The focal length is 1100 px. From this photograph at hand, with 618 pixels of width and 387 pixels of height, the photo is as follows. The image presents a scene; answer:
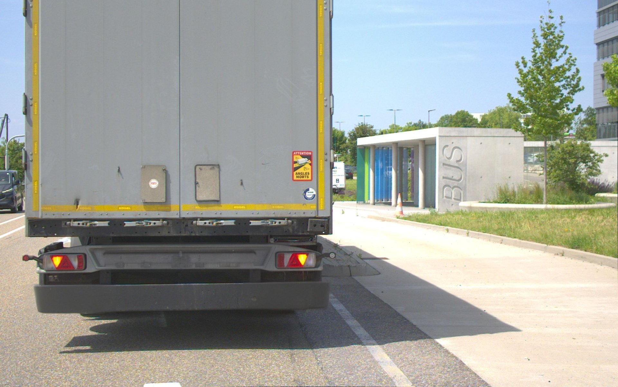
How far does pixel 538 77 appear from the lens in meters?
34.2

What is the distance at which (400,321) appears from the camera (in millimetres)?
11289

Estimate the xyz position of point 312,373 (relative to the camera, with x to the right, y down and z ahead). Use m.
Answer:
(0.05, 1.46, 8.80)

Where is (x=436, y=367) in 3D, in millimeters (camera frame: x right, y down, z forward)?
(1011, 1373, 8578)

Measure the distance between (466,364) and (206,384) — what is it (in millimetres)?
2049

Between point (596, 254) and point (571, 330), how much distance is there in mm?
8295

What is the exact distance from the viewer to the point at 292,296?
914 cm

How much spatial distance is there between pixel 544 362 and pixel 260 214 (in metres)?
2.58

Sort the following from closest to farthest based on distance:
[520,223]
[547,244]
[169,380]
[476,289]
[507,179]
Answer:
[169,380], [476,289], [547,244], [520,223], [507,179]

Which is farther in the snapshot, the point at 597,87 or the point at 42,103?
the point at 597,87

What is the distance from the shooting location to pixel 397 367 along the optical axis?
8.69 metres

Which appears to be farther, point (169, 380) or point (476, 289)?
point (476, 289)

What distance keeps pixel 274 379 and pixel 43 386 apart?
171 cm

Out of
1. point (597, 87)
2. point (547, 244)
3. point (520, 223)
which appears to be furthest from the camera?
point (597, 87)

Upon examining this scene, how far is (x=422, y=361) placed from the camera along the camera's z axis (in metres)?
8.86

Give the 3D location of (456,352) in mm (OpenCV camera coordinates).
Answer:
(1260, 1362, 9299)

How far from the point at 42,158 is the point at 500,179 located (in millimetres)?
33008

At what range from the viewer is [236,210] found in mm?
8958

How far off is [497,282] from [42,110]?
8338mm

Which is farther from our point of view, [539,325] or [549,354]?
[539,325]

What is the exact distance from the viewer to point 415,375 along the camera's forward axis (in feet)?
26.9

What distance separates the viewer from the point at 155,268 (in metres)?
9.10

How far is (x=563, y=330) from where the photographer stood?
10.9 metres
